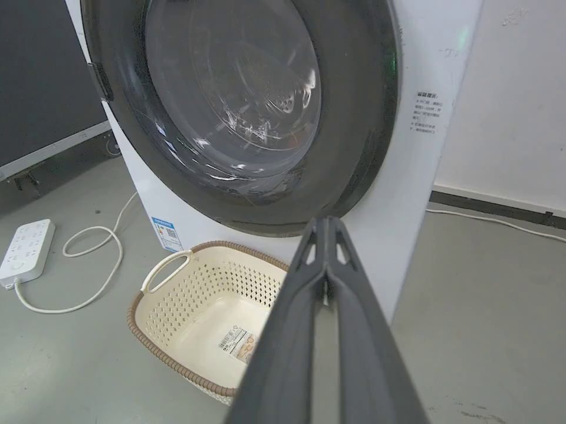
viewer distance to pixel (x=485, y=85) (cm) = 67.6
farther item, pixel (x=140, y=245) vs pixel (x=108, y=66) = pixel (x=140, y=245)
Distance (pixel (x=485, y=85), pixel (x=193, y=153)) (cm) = 72.7
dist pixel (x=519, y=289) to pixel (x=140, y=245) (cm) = 100.9
